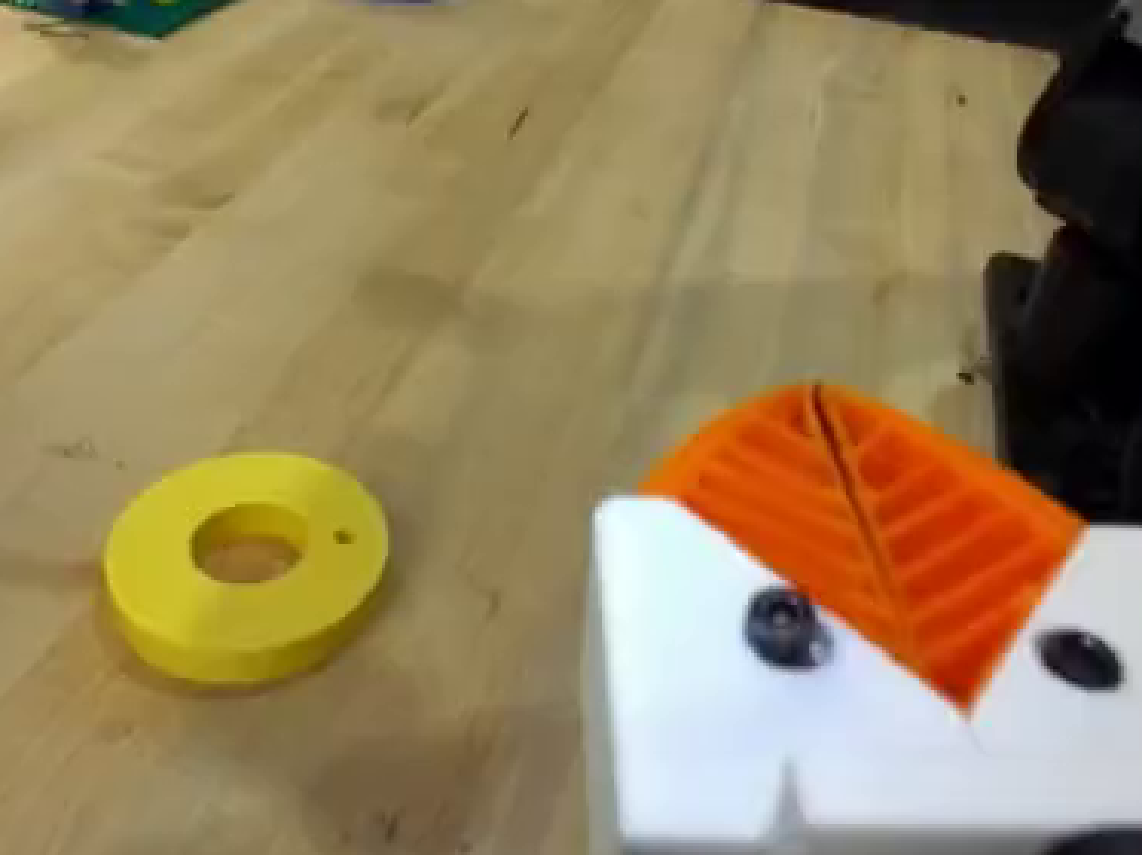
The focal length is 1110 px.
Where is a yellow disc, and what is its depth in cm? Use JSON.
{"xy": [236, 627], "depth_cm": 32.9}
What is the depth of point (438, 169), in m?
0.619
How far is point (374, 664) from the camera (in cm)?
34.2
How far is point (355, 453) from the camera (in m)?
0.421
